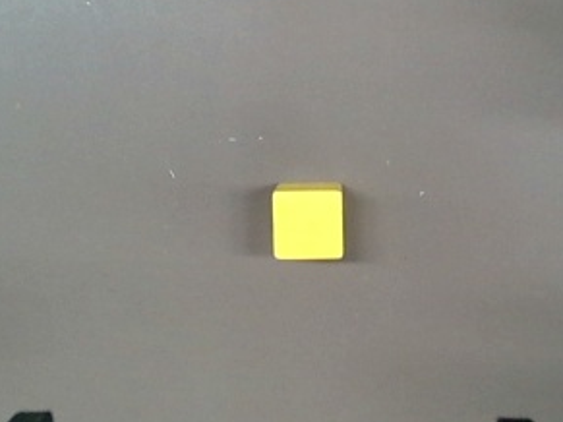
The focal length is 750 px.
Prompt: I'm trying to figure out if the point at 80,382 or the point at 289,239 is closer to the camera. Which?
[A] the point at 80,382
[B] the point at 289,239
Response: B

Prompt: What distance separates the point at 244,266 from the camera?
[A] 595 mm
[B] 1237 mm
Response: A

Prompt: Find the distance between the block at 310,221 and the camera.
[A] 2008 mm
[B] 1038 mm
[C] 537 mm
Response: C

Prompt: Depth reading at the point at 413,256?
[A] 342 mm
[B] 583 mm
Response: B

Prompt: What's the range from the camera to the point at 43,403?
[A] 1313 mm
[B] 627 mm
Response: B

